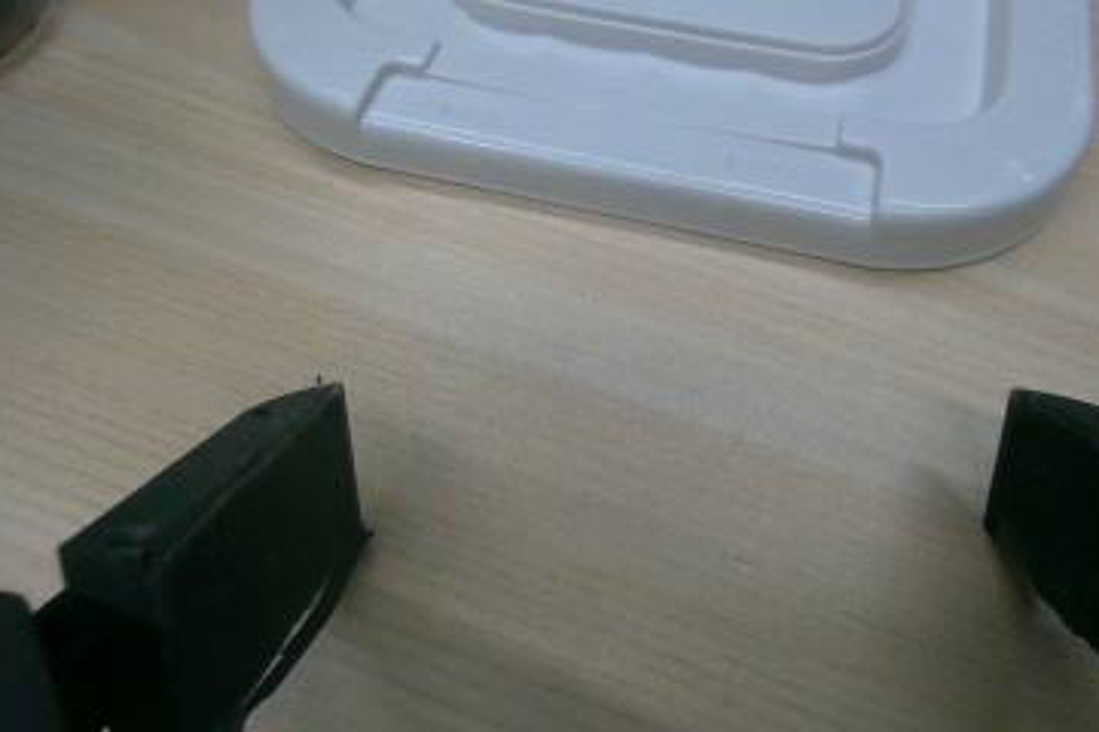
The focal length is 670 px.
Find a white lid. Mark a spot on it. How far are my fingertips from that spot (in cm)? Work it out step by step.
Where the fingertips would meet: at (665, 404), depth ~ 11.2 cm
White lid: at (850, 129), depth ~ 11.7 cm
Ahead = object depth - fingertip depth = 11.7 - 11.2 = 0.5 cm
Right of the fingertips ~ 3.3 cm
Down from the fingertips ~ -4.8 cm
Straight-line distance = sqrt(ahead**2 + right**2 + down**2) = sqrt(0.5**2 + 3.3**2 + (-4.8)**2) = 5.8 cm
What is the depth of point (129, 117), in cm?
13.6
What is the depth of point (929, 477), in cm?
10.0
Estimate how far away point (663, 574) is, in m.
0.094
